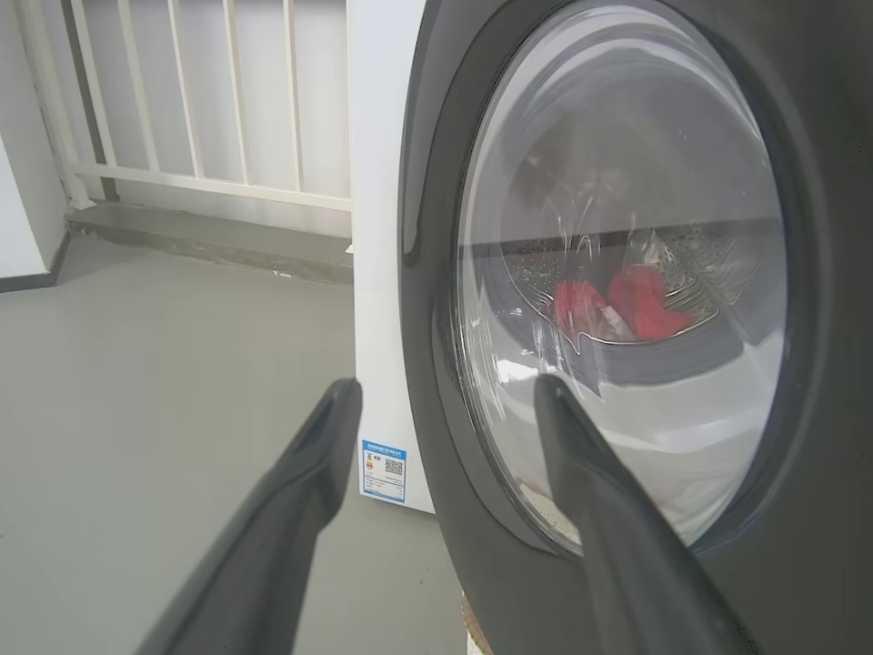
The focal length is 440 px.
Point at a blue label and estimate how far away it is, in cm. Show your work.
Position in the image: (384, 469)
Endpoints: (361, 472), (407, 472)
Size in the image = 407 - 361 = 46 px
Real size ≈ 7.3 cm
Depth = focal length * real size / size in the image = 440 * 7.3 / 46 = 69.8 cm
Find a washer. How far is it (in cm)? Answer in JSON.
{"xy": [377, 228], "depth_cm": 47.6}
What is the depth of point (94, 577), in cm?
56.7
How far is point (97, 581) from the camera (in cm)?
56.3
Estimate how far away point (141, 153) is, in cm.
137.5
